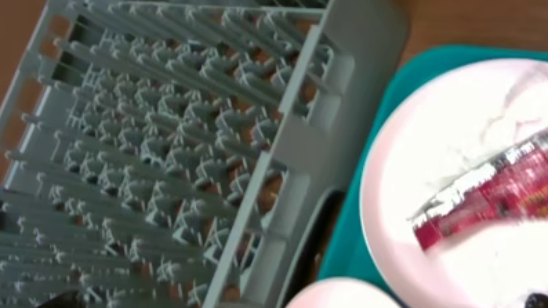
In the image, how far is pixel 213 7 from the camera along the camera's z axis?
0.513 m

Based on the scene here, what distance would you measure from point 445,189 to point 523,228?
0.177 feet

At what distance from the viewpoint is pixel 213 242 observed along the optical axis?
438 mm

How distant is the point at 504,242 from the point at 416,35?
0.187m

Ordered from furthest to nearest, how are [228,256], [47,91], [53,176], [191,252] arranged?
[47,91] → [53,176] → [191,252] → [228,256]

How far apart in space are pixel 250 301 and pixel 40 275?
377mm

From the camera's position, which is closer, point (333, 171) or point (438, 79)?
point (438, 79)

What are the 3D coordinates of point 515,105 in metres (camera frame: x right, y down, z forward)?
(0.163, -0.033, 0.291)

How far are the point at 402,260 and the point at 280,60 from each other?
22.8 cm

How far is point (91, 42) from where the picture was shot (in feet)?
2.184

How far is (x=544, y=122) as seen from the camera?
0.282m

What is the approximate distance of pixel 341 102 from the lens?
1.110ft

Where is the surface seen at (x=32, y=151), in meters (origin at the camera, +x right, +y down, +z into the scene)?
(-0.330, -0.004, 0.634)

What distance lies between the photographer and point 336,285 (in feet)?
0.989

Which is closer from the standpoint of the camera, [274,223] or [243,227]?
[243,227]

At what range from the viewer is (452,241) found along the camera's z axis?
0.303m

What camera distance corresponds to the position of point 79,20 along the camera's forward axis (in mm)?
653

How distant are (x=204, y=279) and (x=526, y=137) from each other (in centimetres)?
30.4

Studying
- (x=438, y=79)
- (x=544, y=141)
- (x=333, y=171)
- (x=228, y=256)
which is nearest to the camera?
(x=544, y=141)

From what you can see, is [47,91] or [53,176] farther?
[47,91]

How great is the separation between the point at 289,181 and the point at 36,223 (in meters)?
0.421

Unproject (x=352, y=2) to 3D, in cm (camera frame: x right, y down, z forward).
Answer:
(5.7, -11.0, 32.1)

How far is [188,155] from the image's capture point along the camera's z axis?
0.476 metres
